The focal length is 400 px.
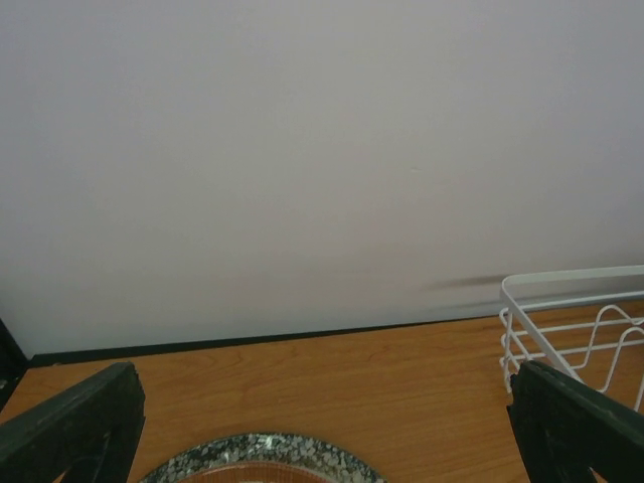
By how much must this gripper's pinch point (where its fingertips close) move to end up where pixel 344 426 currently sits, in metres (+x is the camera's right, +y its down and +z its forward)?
(0.023, 0.135, 0.267)

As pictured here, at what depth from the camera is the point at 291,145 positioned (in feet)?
1.152

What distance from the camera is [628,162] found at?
39.4cm

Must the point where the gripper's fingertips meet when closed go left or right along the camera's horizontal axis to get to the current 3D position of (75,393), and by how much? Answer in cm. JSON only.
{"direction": "left", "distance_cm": 4.8}

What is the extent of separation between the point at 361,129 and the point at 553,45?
17.2 cm

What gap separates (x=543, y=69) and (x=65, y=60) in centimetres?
38.9

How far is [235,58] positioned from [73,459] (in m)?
0.300

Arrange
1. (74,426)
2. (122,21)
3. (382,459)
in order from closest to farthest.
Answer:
(74,426) < (122,21) < (382,459)

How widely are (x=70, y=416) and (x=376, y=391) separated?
0.358 metres

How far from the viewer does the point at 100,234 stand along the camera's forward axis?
0.383m

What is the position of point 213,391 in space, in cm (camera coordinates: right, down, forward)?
(-10.6, 15.1, 39.8)

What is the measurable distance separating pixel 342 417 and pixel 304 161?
0.241m

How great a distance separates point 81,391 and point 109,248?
0.357m

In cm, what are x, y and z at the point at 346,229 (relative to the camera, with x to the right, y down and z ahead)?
(2.9, -1.3, 40.7)

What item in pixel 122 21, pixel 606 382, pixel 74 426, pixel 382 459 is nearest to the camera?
pixel 74 426

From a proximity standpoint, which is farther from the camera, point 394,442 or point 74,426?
point 394,442

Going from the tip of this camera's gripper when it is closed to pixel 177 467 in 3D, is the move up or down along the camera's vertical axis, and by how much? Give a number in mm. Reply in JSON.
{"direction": "down", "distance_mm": 147}

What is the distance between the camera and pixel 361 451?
1.120ft

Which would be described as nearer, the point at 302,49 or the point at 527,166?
the point at 302,49

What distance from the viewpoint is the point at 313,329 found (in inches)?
18.94

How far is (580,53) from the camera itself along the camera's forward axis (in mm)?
330

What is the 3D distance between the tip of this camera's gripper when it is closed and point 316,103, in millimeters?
282

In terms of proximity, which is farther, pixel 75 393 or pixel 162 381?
pixel 162 381

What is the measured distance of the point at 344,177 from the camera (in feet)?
1.225

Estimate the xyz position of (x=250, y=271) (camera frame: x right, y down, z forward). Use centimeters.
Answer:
(-7.4, 3.0, 42.4)

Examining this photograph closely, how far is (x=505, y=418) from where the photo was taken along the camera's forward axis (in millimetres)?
363

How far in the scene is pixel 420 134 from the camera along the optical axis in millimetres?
357
